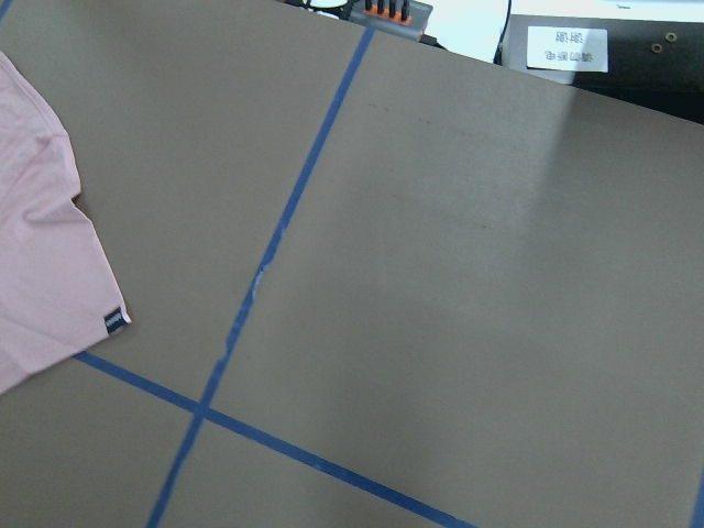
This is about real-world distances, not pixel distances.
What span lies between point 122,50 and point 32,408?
0.37m

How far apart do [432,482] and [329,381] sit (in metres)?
0.12

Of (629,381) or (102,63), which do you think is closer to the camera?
(629,381)

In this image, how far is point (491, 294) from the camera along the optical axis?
44.7 centimetres

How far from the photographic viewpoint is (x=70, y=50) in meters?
0.55

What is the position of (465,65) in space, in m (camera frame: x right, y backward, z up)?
(0.110, -0.499, 0.193)

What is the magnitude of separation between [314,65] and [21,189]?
0.32 m

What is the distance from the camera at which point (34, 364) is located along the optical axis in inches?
18.54

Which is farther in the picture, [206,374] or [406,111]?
[406,111]

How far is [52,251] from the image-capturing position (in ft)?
1.63

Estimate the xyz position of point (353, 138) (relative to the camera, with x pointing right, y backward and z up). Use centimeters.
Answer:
(0.0, -49.2, 12.0)

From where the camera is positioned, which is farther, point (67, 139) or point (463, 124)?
point (67, 139)

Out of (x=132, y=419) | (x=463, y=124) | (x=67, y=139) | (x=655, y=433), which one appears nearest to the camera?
(x=655, y=433)

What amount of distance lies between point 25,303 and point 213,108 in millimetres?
262

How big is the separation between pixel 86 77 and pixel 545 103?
0.47 metres

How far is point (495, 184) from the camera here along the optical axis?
1.539 feet

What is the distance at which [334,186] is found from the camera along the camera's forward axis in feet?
1.58

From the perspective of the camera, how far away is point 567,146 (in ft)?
1.54

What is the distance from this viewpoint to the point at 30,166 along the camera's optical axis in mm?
518

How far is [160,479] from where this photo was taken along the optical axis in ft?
1.44

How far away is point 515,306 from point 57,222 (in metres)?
0.44

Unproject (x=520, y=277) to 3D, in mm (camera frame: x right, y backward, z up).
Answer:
(147, -448, -14)

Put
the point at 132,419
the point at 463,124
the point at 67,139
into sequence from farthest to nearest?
the point at 67,139 > the point at 463,124 > the point at 132,419
